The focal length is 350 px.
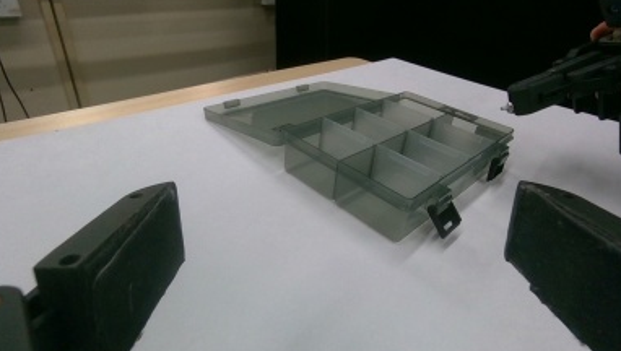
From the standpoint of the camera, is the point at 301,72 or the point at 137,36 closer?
the point at 301,72

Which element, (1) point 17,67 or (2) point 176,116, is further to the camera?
(1) point 17,67

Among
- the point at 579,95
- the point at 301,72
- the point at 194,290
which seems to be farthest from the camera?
the point at 301,72

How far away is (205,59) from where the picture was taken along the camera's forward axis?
1.719 m

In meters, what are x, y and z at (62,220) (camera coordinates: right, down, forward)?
(-0.174, 0.031, 0.245)

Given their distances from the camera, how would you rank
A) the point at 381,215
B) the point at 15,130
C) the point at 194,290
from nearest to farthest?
the point at 194,290
the point at 381,215
the point at 15,130

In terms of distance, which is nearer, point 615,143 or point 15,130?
point 15,130

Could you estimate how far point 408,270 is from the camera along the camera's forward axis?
23.6 centimetres

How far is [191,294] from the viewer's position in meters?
0.204

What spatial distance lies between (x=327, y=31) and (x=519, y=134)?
125.7 centimetres

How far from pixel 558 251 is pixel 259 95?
0.433 meters

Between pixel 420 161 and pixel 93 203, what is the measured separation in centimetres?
27.0

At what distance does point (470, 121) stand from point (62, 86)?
1449 mm

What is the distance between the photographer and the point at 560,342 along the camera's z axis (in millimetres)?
200

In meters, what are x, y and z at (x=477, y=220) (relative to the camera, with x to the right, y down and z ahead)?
(0.137, 0.037, 0.289)

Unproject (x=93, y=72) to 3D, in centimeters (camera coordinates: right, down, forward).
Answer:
(-84.5, -40.2, 135.7)

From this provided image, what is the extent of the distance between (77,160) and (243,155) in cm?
14.5

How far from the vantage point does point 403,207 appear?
23.5 centimetres

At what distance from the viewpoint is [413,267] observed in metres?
0.238

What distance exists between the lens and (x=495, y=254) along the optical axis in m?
0.257

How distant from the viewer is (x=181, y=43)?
158.8 centimetres

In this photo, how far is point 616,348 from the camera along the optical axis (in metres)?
0.062

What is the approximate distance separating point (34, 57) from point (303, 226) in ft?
4.554
